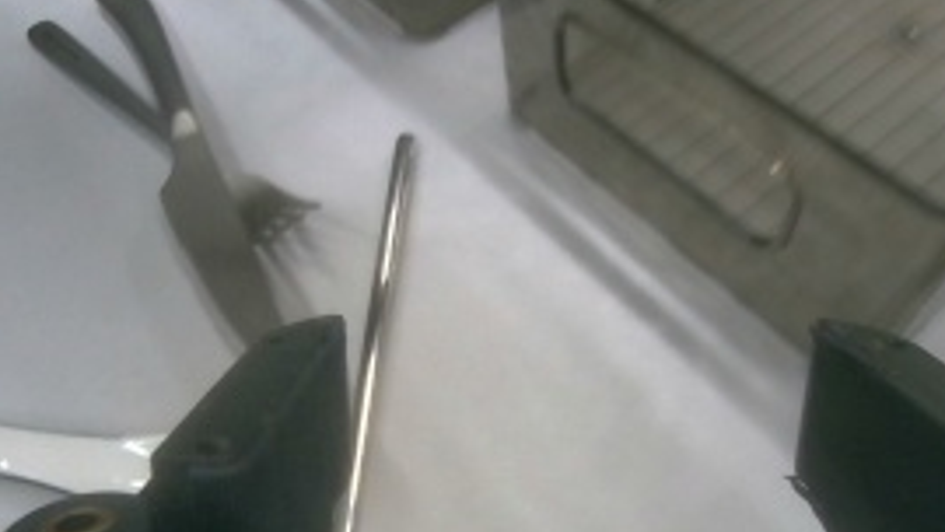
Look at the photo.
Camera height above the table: 197 millimetres
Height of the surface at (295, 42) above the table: 0 millimetres
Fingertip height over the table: 95 millimetres
